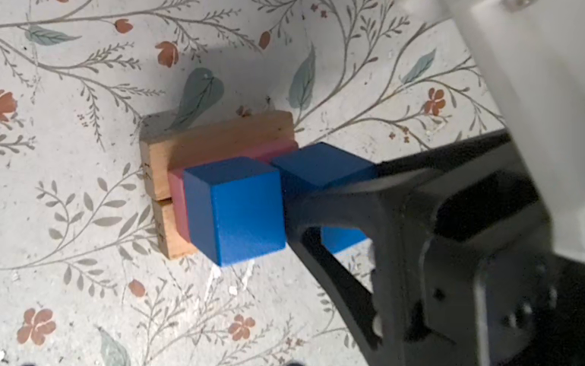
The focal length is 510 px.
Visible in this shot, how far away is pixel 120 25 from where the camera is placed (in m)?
0.214

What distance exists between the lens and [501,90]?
132mm

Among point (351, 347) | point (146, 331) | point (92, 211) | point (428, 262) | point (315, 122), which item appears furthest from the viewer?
point (351, 347)

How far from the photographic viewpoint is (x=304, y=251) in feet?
0.680

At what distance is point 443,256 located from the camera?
0.125 metres

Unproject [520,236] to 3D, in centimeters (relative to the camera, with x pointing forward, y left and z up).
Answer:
(12.6, -4.5, -0.9)

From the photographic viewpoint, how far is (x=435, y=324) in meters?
0.132

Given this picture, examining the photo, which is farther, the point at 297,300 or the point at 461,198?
the point at 297,300

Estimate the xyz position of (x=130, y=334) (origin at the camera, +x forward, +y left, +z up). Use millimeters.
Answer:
(246, 78, -68)

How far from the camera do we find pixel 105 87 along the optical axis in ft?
0.707

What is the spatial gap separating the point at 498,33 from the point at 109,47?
0.152m

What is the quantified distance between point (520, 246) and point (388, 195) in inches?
1.21

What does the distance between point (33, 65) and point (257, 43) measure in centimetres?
11.0

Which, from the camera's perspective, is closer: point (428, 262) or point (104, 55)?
point (428, 262)

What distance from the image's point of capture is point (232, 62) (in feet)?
0.816

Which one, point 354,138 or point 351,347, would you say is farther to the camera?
point 351,347

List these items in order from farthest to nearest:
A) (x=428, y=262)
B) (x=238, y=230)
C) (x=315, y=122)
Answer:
(x=315, y=122)
(x=238, y=230)
(x=428, y=262)

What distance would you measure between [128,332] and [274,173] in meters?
0.109

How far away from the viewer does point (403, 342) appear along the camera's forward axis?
0.150 meters

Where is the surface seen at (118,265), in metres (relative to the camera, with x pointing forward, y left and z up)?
(0.236, 0.082, -0.036)

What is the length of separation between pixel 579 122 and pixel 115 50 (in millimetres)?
167

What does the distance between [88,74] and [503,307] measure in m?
0.169

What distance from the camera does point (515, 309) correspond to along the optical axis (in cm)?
12.9
